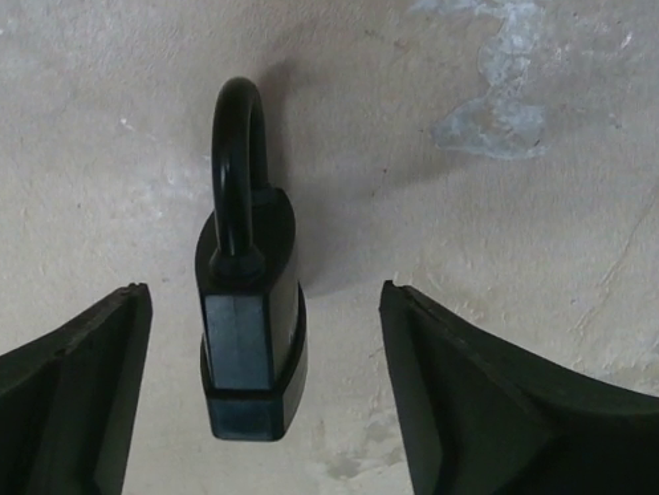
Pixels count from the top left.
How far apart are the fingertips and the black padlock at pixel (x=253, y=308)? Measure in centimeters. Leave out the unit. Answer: 1.7
